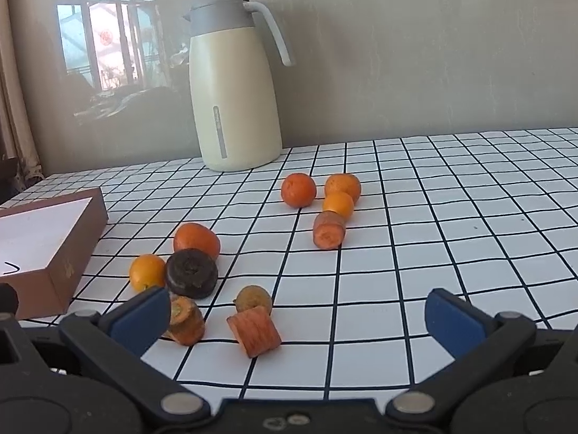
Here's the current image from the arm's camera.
In camera coordinates, the carrot-coloured stub at pixel (251, 326) has a depth of 22.4cm.
The real-world width of the carrot-coloured stub at pixel (251, 326) is close to 2.4cm.
